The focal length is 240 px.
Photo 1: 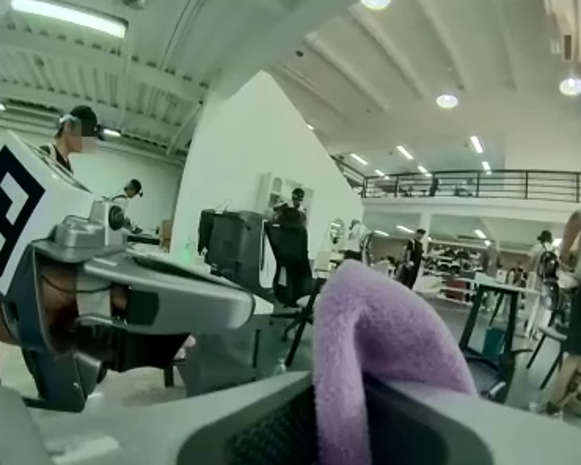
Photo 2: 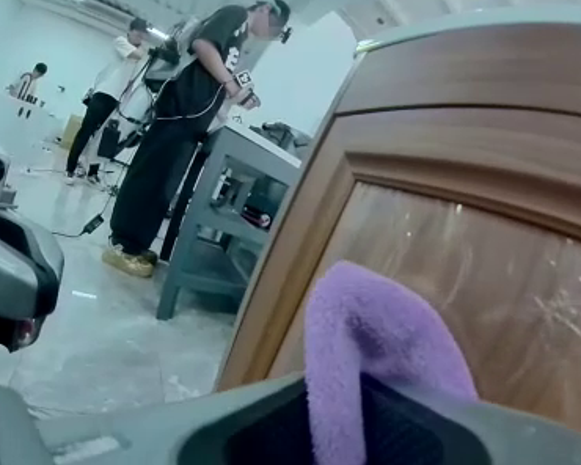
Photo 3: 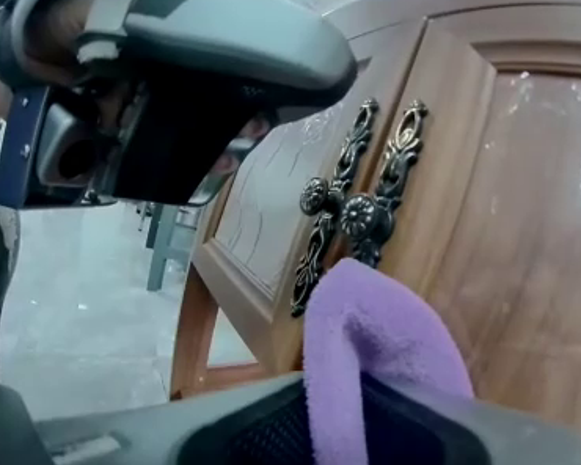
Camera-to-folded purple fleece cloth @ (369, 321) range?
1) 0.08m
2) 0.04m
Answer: 1) 0.08m
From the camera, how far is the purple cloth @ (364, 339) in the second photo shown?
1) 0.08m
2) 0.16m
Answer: 1) 0.08m
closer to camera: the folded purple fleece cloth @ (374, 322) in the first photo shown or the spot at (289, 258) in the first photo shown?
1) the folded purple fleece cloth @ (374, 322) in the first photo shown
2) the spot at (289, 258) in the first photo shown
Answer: 1) the folded purple fleece cloth @ (374, 322) in the first photo shown
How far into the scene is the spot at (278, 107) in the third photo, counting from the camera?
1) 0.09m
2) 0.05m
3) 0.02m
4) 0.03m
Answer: 1) 0.09m
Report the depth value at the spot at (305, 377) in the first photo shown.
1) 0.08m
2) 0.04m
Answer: 1) 0.08m
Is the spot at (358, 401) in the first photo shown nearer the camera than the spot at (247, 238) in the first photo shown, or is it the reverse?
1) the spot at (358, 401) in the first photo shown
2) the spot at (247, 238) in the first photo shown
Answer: 1) the spot at (358, 401) in the first photo shown
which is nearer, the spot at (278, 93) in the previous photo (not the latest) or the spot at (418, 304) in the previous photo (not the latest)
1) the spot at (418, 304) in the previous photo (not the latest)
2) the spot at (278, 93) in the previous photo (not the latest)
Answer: 1) the spot at (418, 304) in the previous photo (not the latest)
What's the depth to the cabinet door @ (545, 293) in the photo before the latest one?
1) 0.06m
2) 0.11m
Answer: 1) 0.06m
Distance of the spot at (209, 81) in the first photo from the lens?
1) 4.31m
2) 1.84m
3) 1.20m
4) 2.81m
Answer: 4) 2.81m
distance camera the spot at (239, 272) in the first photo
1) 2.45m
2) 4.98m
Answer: 1) 2.45m
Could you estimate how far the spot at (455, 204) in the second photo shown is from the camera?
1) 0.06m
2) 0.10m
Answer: 2) 0.10m
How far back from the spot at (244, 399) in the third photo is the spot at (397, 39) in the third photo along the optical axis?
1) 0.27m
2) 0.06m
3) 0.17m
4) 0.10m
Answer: 2) 0.06m
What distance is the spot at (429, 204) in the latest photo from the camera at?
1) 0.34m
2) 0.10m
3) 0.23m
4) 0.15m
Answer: 2) 0.10m
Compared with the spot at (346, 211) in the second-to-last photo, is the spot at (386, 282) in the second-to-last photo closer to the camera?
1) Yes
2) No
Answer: 1) Yes
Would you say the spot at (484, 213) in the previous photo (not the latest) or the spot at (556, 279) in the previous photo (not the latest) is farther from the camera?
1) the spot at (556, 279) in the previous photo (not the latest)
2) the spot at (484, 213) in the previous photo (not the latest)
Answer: 2) the spot at (484, 213) in the previous photo (not the latest)
